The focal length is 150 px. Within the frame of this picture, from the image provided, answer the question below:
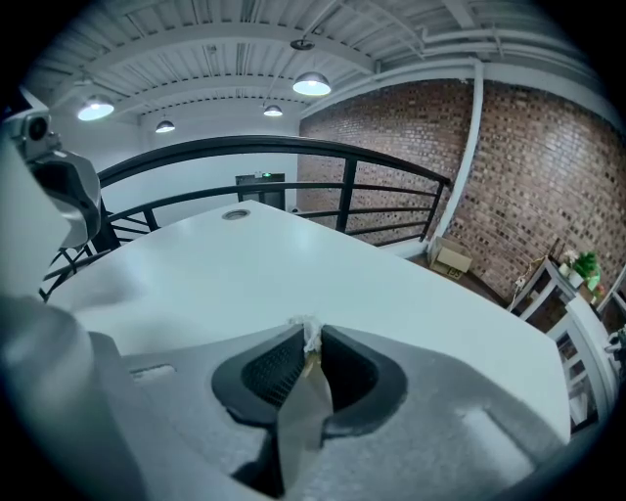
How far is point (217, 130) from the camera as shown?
3.446 meters

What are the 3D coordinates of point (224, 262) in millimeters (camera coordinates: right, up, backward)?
(-116, -11, -176)

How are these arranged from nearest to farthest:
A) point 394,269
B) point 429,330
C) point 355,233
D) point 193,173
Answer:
point 429,330, point 394,269, point 355,233, point 193,173

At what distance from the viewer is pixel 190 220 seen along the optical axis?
0.930ft

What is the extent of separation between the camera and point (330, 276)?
171 millimetres

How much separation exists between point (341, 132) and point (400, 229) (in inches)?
102.38

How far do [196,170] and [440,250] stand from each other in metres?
6.440

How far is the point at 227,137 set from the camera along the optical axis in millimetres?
470

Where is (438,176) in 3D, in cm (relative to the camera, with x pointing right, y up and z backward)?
(133.3, 82.9, -120.2)

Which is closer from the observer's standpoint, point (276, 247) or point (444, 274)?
point (276, 247)

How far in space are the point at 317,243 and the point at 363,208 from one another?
3.079 feet

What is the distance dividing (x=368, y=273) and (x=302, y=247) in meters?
0.100

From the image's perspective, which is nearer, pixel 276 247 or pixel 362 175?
pixel 276 247

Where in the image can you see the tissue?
(310, 334)

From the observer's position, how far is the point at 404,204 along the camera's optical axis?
205.4cm

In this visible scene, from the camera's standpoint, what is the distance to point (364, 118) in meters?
2.187

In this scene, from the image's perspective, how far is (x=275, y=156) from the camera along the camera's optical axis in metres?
4.930

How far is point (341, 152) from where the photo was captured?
714 mm
